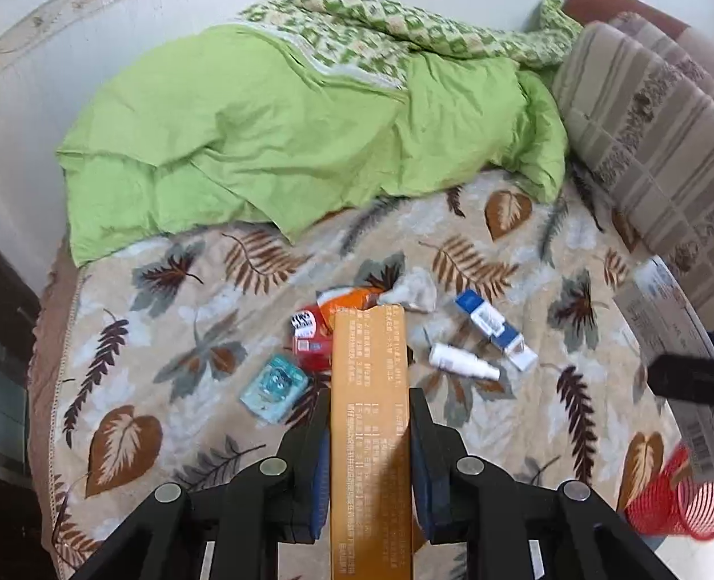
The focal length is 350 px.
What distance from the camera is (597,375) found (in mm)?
431

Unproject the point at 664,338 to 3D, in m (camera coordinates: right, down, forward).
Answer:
(0.127, 0.018, 0.103)

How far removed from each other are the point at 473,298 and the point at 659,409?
14.86 inches

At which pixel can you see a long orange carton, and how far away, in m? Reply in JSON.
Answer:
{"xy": [372, 459], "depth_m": 0.091}

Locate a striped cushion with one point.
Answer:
(677, 157)

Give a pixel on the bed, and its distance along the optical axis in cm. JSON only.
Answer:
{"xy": [157, 362], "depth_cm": 45.3}

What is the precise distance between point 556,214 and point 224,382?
696 mm

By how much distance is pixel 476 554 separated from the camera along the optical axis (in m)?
0.051

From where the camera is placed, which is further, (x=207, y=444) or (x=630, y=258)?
(x=630, y=258)

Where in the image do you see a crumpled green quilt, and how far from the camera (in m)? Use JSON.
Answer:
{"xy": [283, 140], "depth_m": 0.516}

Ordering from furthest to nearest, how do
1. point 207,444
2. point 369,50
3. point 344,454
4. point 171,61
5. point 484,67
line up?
point 484,67 → point 369,50 → point 171,61 → point 207,444 → point 344,454

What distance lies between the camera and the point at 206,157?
19.72 inches

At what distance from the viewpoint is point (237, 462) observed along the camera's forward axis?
0.372m

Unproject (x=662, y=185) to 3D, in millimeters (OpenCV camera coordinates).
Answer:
(601, -220, 477)

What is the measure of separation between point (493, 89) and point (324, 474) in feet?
2.515

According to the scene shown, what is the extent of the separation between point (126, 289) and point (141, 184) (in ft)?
0.601

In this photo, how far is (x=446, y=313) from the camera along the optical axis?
1.668 ft

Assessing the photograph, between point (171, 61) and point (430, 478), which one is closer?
point (430, 478)

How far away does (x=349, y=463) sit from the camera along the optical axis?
0.295 feet

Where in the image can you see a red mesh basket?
[688, 505]

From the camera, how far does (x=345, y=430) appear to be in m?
0.095

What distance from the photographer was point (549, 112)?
63.2cm
